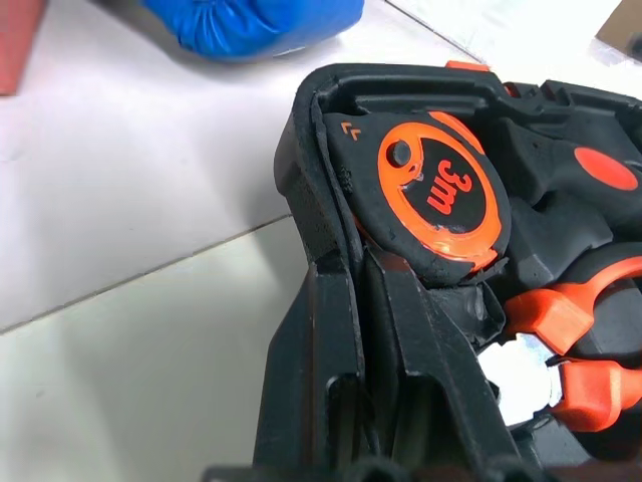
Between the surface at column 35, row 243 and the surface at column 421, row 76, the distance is fourteen centimetres.
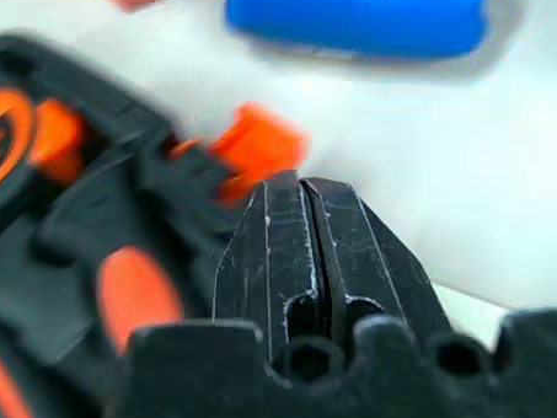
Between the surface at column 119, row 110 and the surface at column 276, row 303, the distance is twelve centimetres.
